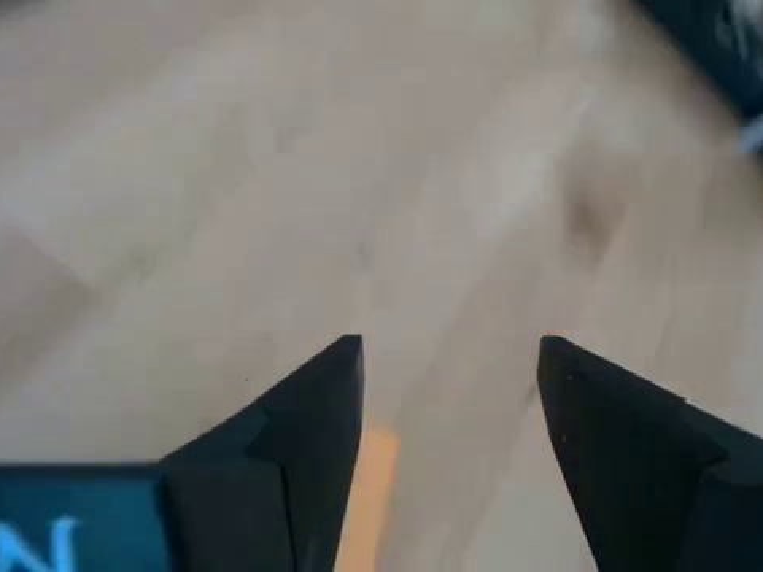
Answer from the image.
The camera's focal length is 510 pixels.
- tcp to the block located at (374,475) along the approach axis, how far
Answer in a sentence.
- Looking down the gripper's axis, the fingertips are behind the block located at (374,475) by 1.5 in.
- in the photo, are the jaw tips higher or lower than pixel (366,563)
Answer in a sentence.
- The jaw tips are higher in the photo.
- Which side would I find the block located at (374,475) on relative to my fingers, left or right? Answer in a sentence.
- Measured against the claw, the block located at (374,475) lies left.
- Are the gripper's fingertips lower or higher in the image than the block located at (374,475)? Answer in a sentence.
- The gripper's fingertips are higher in the image.
